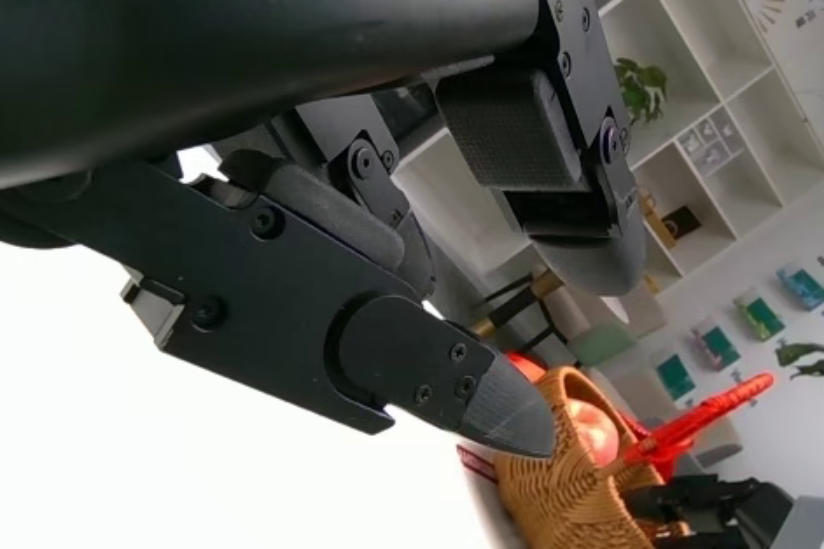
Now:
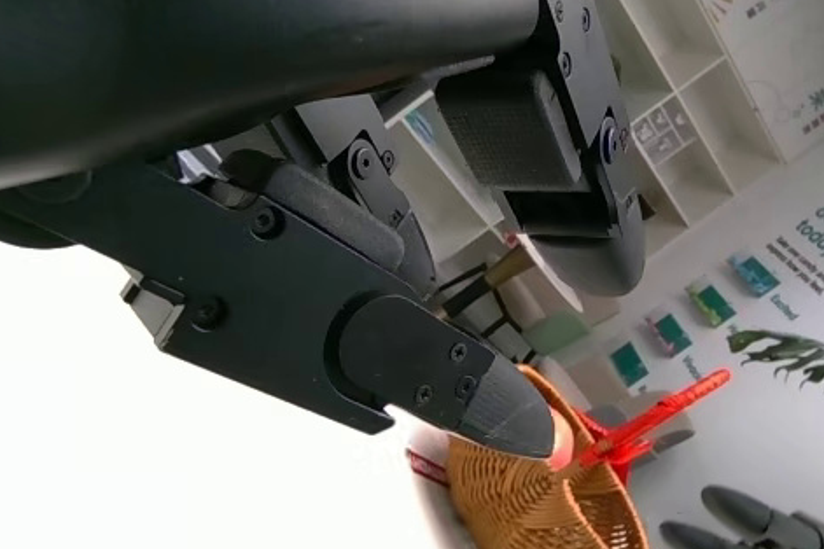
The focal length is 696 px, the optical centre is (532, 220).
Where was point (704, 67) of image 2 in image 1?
[752, 77]
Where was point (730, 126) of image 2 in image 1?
[779, 137]
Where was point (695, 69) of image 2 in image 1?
[743, 79]
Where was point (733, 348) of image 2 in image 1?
[782, 362]
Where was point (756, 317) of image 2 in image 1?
[806, 331]
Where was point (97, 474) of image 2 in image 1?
[182, 451]
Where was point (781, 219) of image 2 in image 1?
out of view
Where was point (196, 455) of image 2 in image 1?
[267, 439]
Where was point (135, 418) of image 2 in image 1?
[214, 403]
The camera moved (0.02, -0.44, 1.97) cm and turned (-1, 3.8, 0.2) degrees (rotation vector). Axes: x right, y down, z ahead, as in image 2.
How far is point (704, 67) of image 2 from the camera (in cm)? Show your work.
Same point in image 1: (752, 77)
Lens distortion: small
With the camera's turn undone = (752, 77) rotated by (1, -3.8, -0.2) degrees = (702, 66)
Parallax in x = 702 − 704 = -2 px, too small to triangulate
Depth ≈ 401.6 cm
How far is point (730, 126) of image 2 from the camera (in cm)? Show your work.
Same point in image 1: (779, 137)
Lens distortion: small
With the camera's turn undone = (779, 137) rotated by (1, -3.8, -0.2) degrees = (728, 126)
Parallax in x = 728 − 730 = -2 px, too small to triangulate
Depth ≈ 435.0 cm
